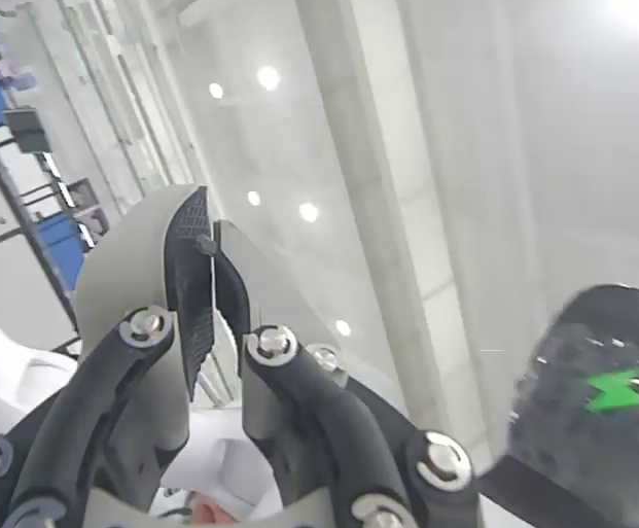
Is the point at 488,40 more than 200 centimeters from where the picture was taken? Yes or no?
Yes.
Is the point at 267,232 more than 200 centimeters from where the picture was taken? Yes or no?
Yes.
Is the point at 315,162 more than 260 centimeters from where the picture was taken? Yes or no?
Yes.
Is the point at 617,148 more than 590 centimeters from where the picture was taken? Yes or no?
No.
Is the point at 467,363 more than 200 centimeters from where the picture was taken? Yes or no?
Yes.
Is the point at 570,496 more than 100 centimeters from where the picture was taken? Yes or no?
No.
